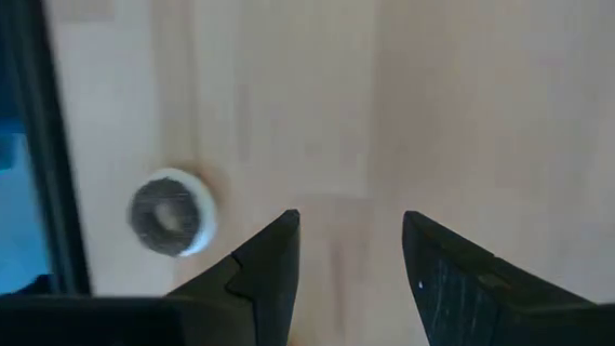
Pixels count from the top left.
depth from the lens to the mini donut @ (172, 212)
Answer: 19.4 cm
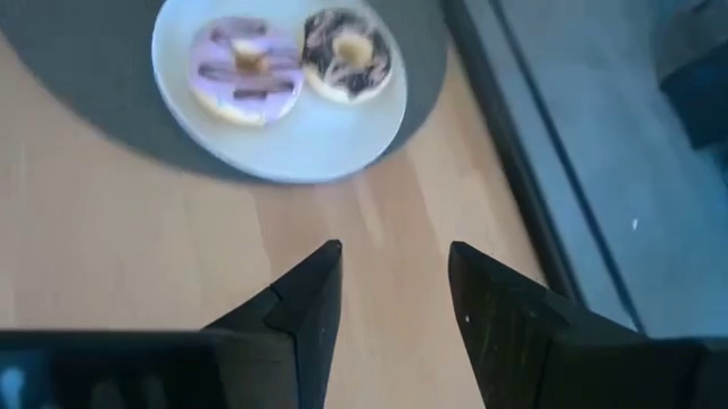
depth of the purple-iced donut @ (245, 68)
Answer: 26.3 cm
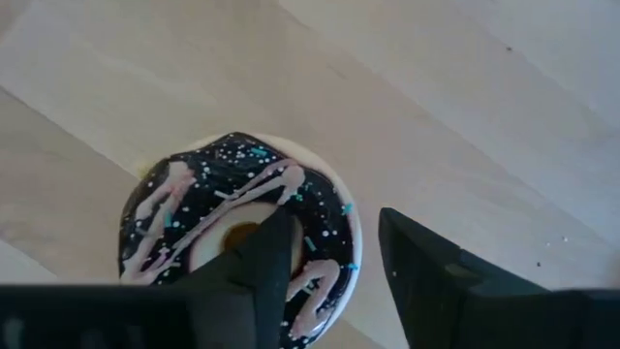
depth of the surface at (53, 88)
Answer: 12.7 cm
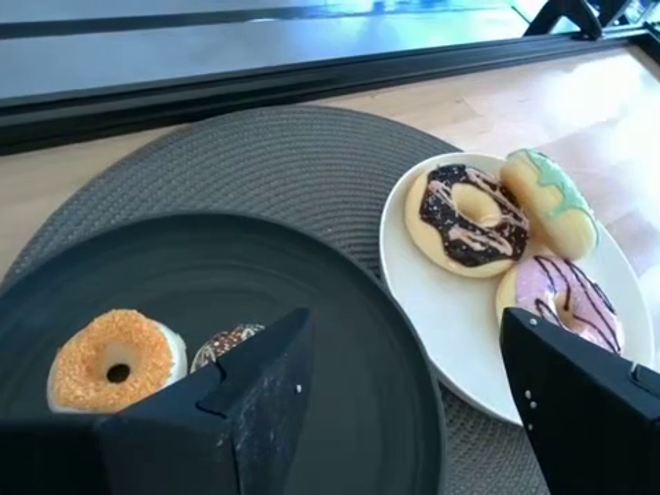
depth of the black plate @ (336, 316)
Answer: 22.5 cm
